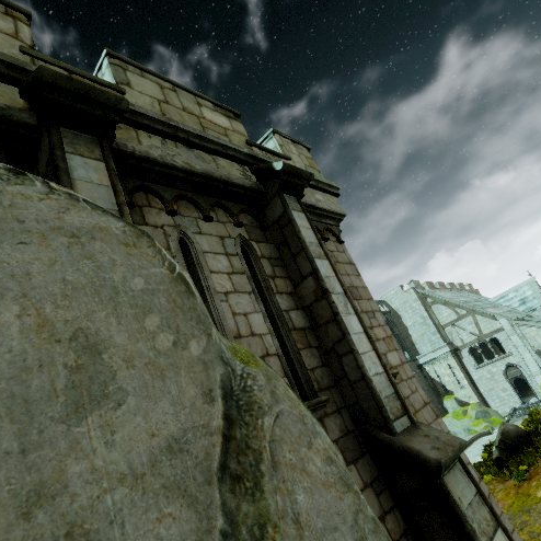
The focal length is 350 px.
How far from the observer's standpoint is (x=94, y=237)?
1560mm

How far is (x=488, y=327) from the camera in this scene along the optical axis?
96.4ft

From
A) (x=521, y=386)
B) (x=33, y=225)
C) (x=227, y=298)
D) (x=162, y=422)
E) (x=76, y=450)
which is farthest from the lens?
(x=521, y=386)

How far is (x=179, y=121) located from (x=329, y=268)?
3134mm

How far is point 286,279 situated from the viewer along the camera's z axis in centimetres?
526

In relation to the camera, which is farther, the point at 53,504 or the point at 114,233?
the point at 114,233

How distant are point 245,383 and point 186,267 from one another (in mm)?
2786

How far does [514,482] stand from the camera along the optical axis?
34.5ft

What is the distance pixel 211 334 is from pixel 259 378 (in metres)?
0.31

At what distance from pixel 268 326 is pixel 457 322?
3225cm

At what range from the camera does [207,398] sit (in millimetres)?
1460

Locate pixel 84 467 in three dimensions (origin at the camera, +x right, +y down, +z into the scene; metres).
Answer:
(-0.56, 0.60, 1.05)

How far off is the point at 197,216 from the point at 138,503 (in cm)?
406

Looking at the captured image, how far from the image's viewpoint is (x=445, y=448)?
12.5ft

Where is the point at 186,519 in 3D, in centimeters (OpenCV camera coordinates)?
(-28, 84, 114)

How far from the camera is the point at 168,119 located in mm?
5018

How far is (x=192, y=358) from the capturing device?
4.99 feet

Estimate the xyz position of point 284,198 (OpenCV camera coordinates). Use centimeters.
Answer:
(23, -110, 560)

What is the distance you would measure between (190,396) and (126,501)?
1.37 feet

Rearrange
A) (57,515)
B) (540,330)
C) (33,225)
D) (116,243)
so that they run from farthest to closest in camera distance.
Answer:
(540,330)
(116,243)
(33,225)
(57,515)

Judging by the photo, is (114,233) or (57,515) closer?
(57,515)

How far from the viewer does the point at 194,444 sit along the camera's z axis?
131 cm

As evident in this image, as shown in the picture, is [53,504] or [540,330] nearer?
[53,504]
